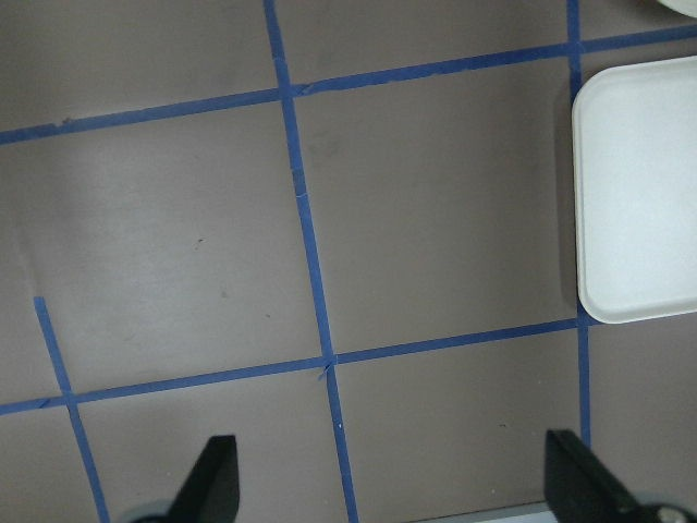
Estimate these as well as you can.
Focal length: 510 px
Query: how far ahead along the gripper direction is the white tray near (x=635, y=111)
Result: about 11.2 in
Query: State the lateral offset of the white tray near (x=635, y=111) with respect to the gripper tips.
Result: 8.9 in to the right
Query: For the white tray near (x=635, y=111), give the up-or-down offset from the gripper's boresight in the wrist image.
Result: 6.0 in up
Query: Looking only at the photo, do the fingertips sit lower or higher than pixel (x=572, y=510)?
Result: higher
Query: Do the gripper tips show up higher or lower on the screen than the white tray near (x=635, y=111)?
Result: lower
